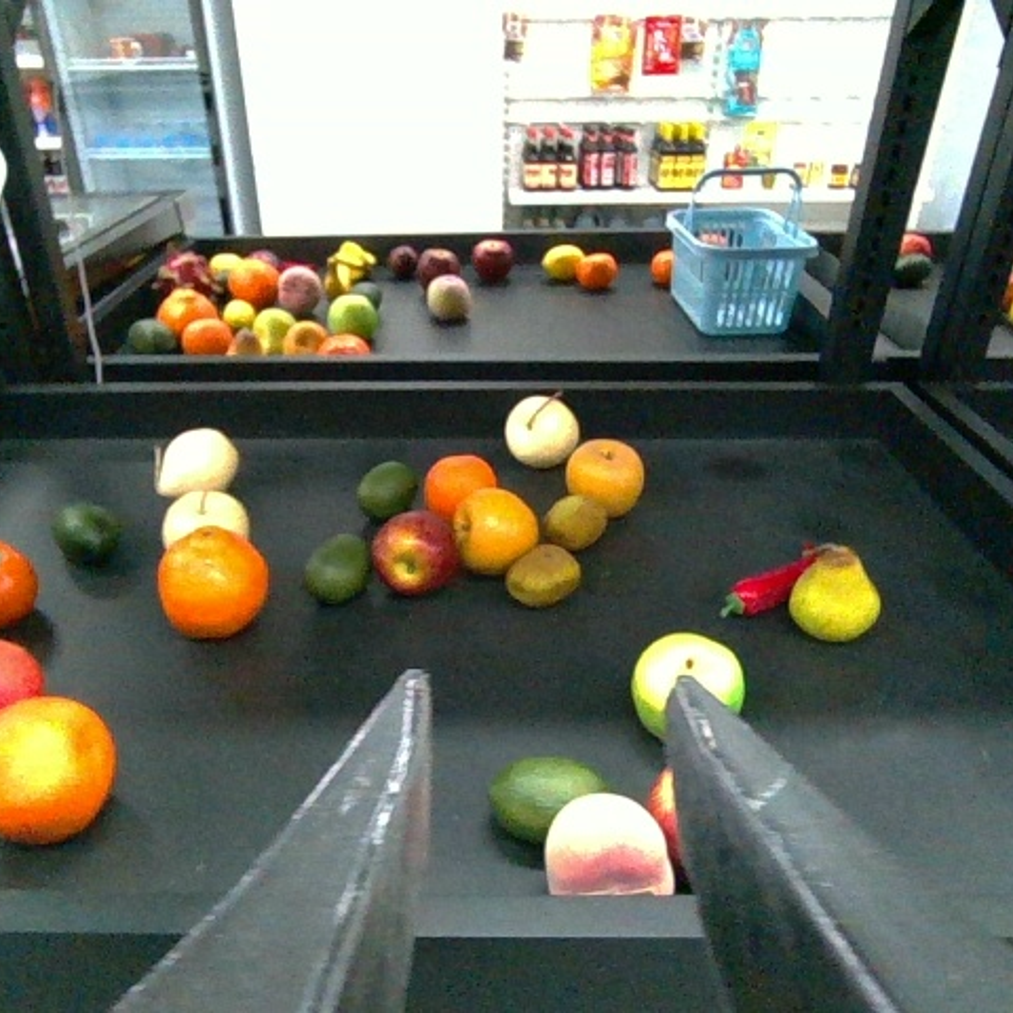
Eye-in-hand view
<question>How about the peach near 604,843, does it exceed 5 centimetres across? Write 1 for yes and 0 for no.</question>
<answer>1</answer>
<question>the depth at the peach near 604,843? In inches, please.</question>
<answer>About 19.6 inches from the camera.</answer>
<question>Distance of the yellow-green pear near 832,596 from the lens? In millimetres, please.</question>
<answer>That's 738 millimetres.</answer>
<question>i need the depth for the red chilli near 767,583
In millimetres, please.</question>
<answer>793 millimetres.</answer>
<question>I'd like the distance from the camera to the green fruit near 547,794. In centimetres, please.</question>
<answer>The depth is 55.8 centimetres.</answer>
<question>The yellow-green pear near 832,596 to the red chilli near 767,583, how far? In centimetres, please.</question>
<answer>~6.8 centimetres</answer>
